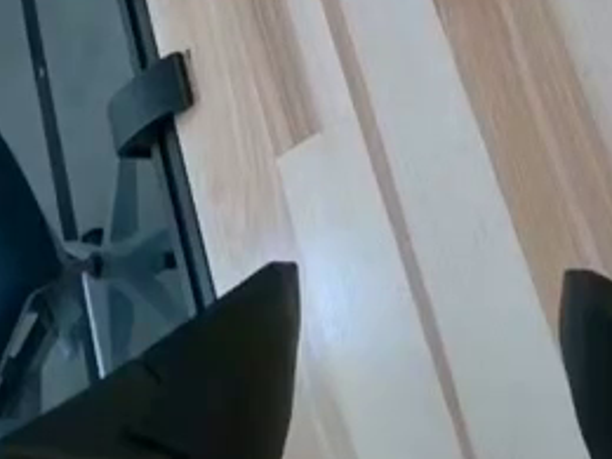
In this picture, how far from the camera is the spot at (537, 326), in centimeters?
about 22.4 centimeters
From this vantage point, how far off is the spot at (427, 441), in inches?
about 10.0 inches
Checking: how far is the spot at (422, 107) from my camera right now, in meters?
about 0.250 meters
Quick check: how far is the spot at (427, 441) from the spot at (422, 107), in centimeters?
about 10.9 centimeters
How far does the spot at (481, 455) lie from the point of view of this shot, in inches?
about 9.4 inches
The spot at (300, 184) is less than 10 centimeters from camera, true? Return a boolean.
false
